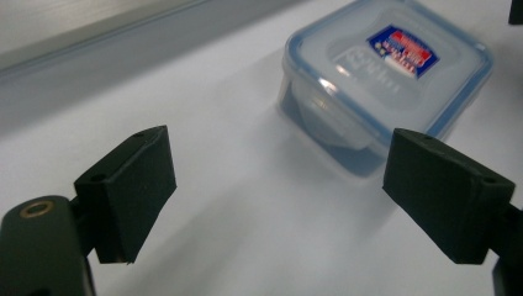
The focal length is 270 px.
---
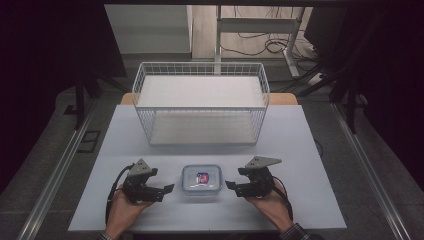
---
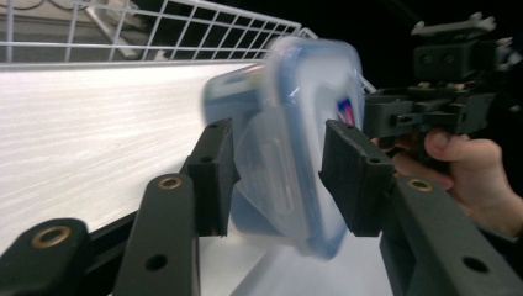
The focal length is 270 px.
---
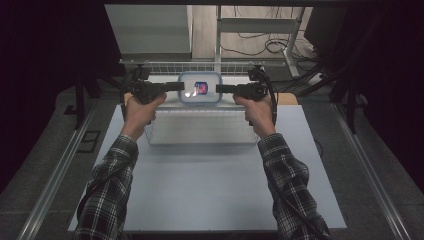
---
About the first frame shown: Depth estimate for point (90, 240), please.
6.9 cm.
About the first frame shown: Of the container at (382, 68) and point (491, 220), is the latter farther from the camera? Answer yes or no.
No.
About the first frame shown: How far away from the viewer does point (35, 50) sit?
16.3 cm.
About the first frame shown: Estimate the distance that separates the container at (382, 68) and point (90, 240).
15.0 cm.
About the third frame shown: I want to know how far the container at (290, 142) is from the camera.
11.0 cm.
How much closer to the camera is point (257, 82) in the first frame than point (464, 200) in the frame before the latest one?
3.8 cm.
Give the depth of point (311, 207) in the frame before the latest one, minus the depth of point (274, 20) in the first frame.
-11.6 cm.
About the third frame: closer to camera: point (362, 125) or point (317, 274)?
Point (362, 125).
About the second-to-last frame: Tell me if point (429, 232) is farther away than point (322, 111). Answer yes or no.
No.
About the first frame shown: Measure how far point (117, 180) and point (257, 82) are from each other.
14.2 cm.
